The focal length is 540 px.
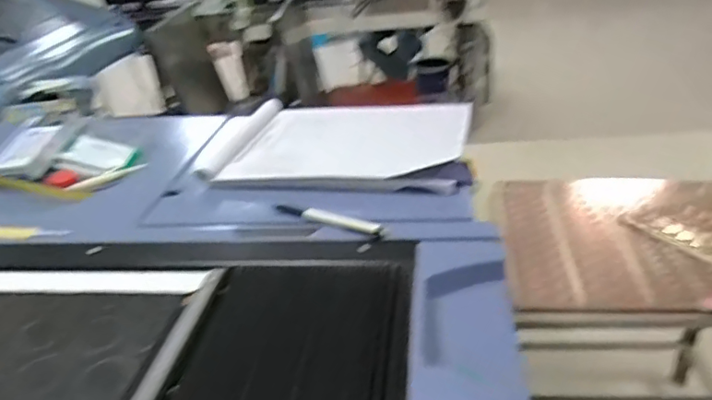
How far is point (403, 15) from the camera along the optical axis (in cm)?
246.1

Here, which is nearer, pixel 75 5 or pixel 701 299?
pixel 701 299

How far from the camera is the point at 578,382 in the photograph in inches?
55.49

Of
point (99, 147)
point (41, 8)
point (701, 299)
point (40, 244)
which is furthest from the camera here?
point (41, 8)

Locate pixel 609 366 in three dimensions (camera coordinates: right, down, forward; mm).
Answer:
(649, 426, 1372)

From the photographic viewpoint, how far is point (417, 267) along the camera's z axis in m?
0.472

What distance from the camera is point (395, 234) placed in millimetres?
512

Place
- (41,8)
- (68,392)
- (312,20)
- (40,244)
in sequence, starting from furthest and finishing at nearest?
(312,20)
(41,8)
(40,244)
(68,392)

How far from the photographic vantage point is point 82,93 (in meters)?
1.727

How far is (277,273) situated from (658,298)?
503mm

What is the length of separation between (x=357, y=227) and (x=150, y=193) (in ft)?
0.909

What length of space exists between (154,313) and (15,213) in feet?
1.023

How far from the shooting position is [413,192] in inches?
22.12

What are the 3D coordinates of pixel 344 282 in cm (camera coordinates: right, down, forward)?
(-1.0, 7.1, 46.4)

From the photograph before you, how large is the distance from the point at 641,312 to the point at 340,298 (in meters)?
0.443

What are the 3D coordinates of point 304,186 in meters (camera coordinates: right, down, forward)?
(-0.057, -0.015, 0.593)

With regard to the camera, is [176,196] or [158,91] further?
[158,91]

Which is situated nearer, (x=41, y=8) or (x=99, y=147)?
(x=99, y=147)

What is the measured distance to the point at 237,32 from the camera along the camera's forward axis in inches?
98.04

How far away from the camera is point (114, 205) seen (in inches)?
24.59

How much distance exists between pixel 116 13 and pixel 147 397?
2.364 meters

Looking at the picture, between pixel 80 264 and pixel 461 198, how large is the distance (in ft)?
1.268

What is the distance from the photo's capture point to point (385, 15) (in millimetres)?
2526
